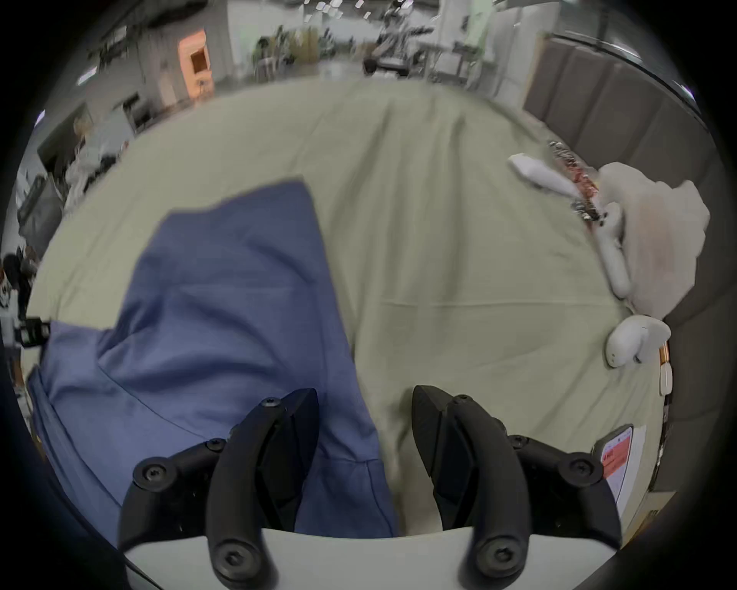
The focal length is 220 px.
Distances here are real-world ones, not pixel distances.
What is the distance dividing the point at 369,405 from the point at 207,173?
9.72 inches

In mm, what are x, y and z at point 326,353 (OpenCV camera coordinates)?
(-21, 29, 106)

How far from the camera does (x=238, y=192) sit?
0.141 meters

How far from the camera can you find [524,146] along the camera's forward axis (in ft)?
0.732

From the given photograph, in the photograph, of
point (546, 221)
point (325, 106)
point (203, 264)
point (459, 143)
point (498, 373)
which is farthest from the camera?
point (325, 106)

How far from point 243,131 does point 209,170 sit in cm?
9.1

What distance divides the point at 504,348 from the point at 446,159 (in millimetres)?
173

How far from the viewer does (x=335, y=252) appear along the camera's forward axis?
12.2 centimetres

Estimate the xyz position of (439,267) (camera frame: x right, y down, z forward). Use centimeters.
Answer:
(4.0, -1.6, 12.1)

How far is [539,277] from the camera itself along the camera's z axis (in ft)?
0.412

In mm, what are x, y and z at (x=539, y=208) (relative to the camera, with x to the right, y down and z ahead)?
(168, -85, 161)

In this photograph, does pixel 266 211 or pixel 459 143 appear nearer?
pixel 266 211

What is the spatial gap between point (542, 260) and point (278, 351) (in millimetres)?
195

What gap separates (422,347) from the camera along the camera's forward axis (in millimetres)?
101

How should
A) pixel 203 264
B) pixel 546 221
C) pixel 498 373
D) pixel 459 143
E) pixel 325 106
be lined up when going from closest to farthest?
1. pixel 498 373
2. pixel 203 264
3. pixel 546 221
4. pixel 459 143
5. pixel 325 106

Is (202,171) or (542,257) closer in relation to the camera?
(542,257)

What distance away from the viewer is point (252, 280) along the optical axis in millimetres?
126

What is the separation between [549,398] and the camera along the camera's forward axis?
9.0cm

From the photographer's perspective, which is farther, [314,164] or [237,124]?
[237,124]

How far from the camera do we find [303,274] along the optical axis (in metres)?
0.124

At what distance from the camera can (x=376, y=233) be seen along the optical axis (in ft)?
0.420

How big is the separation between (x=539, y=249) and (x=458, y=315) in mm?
105

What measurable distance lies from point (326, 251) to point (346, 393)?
78mm
